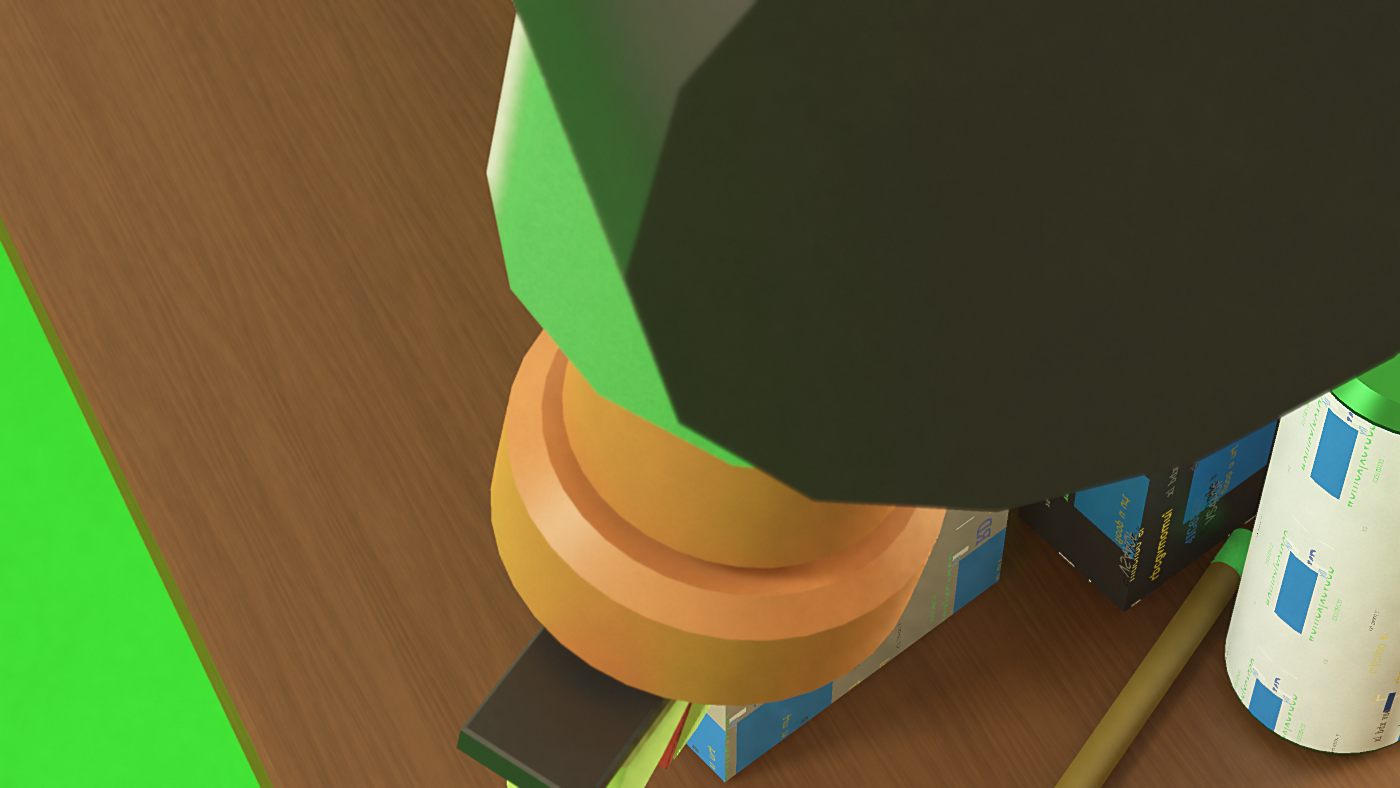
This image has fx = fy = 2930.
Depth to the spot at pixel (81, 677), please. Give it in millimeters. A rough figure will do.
1482

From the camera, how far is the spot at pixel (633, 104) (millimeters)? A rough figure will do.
248

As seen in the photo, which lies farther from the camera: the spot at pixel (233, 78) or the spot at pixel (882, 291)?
spot at pixel (233, 78)

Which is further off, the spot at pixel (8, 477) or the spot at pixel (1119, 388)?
spot at pixel (8, 477)

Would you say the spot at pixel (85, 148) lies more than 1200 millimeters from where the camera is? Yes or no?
no

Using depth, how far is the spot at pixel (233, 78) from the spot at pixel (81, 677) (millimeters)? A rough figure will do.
680

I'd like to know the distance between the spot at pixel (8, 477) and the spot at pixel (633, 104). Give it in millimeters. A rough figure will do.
1365

